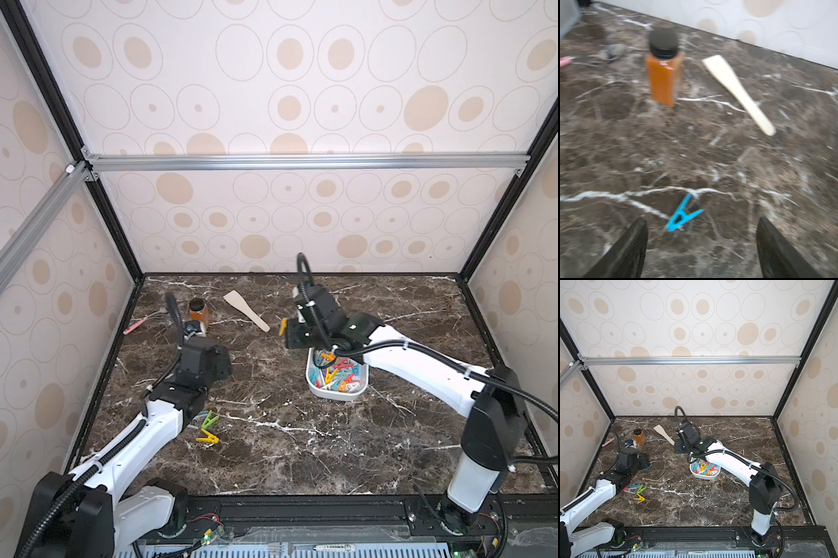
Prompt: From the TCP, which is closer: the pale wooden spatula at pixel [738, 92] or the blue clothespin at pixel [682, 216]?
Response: blue clothespin

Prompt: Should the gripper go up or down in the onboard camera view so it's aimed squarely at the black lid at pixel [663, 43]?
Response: up

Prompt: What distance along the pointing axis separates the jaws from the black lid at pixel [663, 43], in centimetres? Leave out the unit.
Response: 16.5

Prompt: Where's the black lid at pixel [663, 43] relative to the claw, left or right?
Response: left

